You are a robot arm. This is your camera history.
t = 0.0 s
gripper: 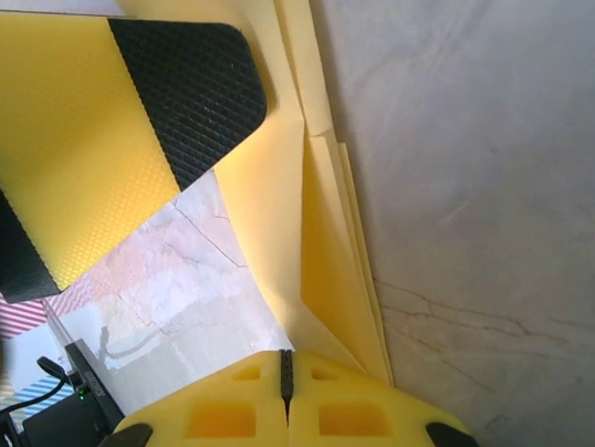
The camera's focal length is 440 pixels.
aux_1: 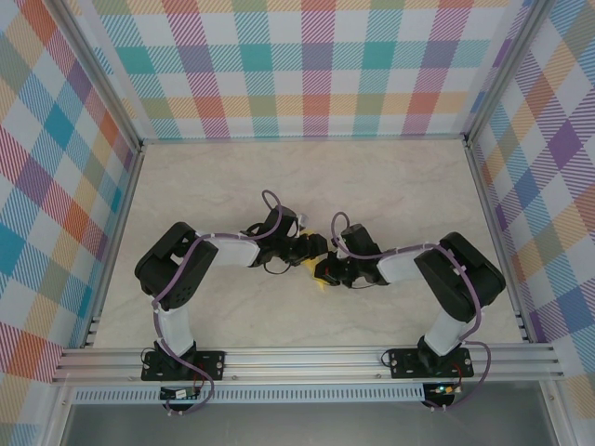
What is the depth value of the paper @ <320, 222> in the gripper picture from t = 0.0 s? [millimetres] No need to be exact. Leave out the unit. 72
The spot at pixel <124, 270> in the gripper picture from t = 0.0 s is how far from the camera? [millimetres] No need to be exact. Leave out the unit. 191
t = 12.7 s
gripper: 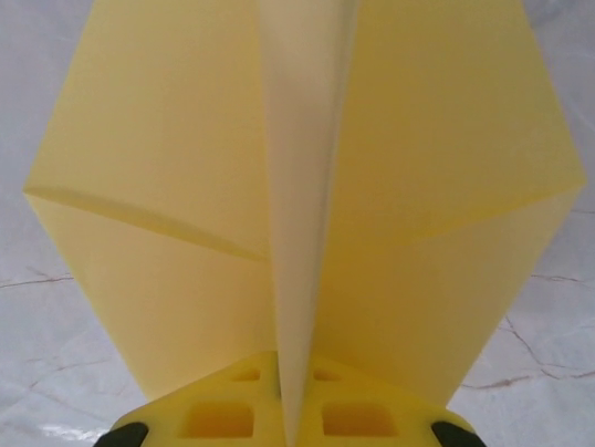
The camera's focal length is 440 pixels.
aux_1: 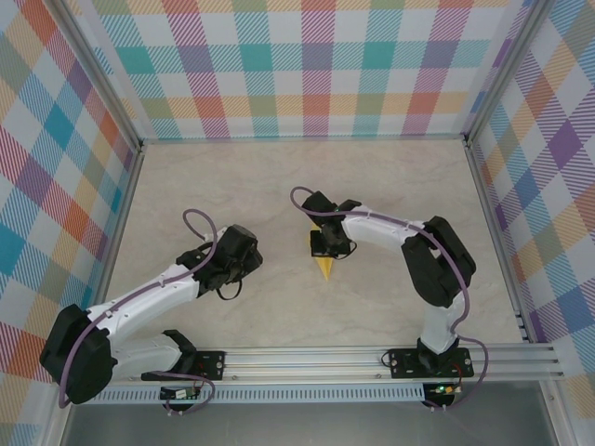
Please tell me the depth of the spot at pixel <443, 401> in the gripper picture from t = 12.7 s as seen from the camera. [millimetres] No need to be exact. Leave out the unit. 100
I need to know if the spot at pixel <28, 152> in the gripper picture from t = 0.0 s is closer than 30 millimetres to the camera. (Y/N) N
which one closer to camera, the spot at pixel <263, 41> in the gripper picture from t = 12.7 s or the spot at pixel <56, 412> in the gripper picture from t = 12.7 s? spot at pixel <263, 41> in the gripper picture from t = 12.7 s
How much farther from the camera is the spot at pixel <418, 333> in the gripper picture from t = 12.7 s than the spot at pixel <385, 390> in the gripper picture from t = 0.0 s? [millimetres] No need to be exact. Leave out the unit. 21
